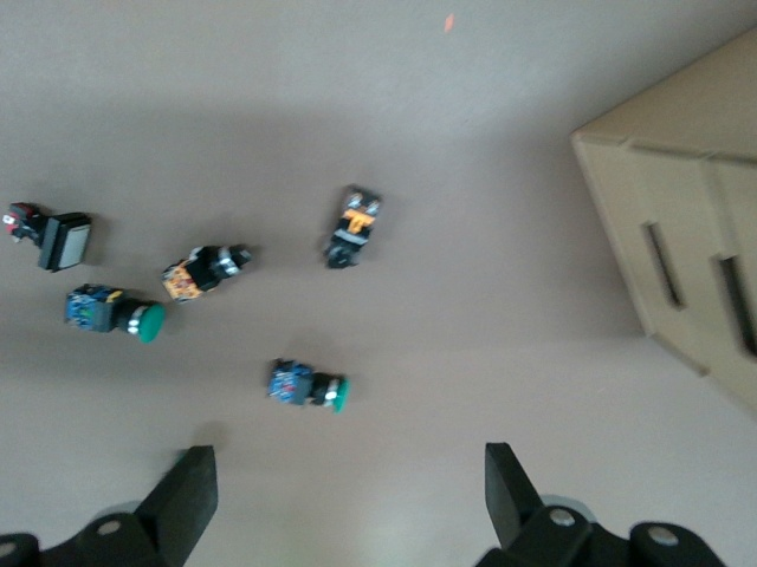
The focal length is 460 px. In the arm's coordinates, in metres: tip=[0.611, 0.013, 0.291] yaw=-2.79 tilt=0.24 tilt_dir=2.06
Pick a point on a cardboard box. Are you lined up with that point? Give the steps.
Cardboard box: pixel (687, 236)
Spot straight below the gripper: (356, 249)
Offset right in the image ≈ 0.232 m
Offset up in the image ≈ 0.032 m
Image right, in the arm's axes = (cos(yaw), sin(yaw)) = (cos(-2.79), sin(-2.79)) = (-0.939, -0.344)
Image up, in the arm's axes = (-sin(yaw), cos(yaw)) = (0.344, -0.939)
Move = offset right · image right + offset up · image up = 0.232 · (-0.939, -0.344) + 0.032 · (0.344, -0.939) = (-0.207, -0.110) m
Target = tip + move = (0.611, 0.013) + (-0.207, -0.110) = (0.404, -0.097) m
Length of the move = √((-0.207)² + (-0.110)²) = 0.234 m
Lined up (within 0.02 m)? 0.234 ≥ 0.02, so no
